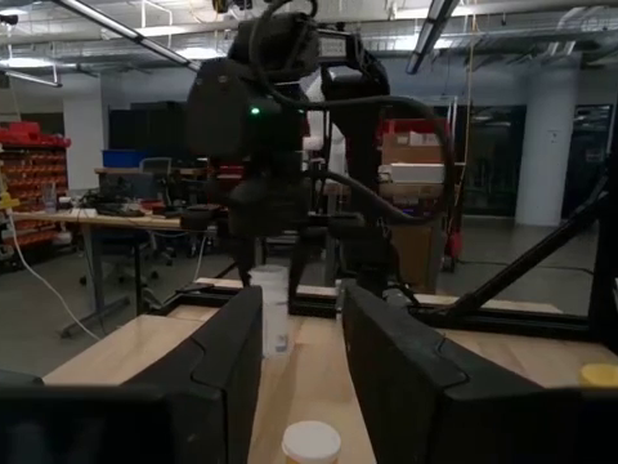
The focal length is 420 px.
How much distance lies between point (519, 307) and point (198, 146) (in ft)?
2.452

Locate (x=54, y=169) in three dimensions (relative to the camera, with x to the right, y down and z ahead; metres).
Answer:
(-2.939, -0.723, 4.553)

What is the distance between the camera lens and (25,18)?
14.779ft

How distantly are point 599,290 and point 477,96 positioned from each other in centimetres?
524.0

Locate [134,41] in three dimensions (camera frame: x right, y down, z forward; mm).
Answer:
(-2029, -2208, 4669)

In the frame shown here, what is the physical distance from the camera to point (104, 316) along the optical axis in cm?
290.3

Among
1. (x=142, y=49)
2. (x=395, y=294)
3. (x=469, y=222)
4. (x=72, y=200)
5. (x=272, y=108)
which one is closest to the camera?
(x=272, y=108)

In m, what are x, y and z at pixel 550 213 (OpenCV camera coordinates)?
(2.986, -0.230, 5.444)

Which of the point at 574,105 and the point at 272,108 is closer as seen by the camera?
the point at 272,108

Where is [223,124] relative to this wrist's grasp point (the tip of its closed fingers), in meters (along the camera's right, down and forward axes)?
(-0.069, -0.106, 0.218)

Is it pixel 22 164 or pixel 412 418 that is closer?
pixel 412 418

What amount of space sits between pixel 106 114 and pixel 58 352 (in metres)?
3.719

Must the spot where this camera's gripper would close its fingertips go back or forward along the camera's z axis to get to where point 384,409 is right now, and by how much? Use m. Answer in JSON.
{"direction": "back", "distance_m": 0.029}

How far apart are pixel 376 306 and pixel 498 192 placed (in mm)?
5925

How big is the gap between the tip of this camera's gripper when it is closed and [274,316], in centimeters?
32.4

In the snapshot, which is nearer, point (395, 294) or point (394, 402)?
point (394, 402)

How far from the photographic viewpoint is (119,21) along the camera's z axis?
4422 millimetres

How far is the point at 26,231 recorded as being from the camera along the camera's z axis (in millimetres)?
3975

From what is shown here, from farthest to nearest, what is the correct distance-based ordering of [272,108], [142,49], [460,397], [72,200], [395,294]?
[142,49], [72,200], [395,294], [272,108], [460,397]

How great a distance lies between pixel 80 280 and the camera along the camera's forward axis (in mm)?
3687

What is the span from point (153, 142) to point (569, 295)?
4604 mm

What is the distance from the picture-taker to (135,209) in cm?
281.3

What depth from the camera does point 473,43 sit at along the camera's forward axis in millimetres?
4812

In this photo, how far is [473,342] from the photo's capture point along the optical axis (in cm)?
70.7

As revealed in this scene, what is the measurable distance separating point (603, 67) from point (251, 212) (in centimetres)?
657.5

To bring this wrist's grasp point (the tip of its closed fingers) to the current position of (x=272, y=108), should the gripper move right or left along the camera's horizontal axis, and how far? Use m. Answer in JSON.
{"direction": "left", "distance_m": 0.032}

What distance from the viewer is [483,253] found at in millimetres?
4474
